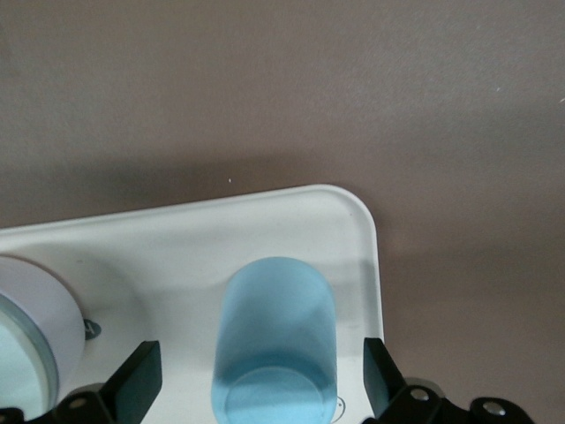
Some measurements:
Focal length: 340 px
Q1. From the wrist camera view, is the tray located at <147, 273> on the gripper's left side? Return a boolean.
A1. true

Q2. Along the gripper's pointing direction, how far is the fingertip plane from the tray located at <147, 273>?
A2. 5.9 centimetres

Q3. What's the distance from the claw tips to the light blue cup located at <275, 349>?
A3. 2.1 centimetres

